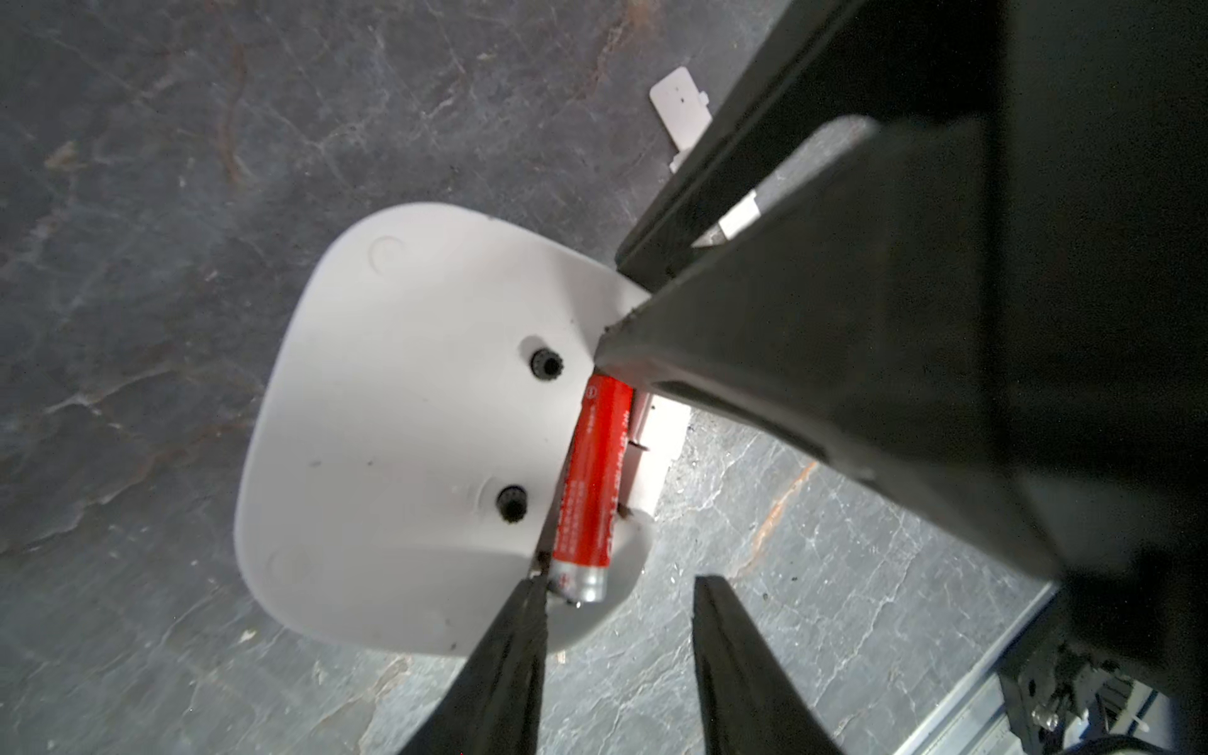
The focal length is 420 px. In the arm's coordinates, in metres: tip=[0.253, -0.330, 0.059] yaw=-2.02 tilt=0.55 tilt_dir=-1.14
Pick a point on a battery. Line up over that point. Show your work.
Battery: pixel (592, 478)
Where the gripper would land: (605, 599)
Gap right in the picture ~ -0.003 m
Gap up in the picture ~ 0.027 m
Picture right, in the arm's axes = (cos(yaw), sin(yaw)) = (cos(-2.02), sin(-2.02)) = (-0.434, -0.901)
Picture up, in the arm's axes = (-sin(yaw), cos(yaw)) = (0.901, -0.434)
Move = gap right * picture right + gap up * picture up = -0.003 * (-0.434, -0.901) + 0.027 * (0.901, -0.434) = (0.026, -0.009) m
Target = tip + move = (0.253, -0.330) + (0.026, -0.009) = (0.279, -0.339) m
Length of the move = sqrt(0.026**2 + (-0.009)**2) = 0.028 m
Lined up already (within 0.02 m)? 0.028 >= 0.02, so no
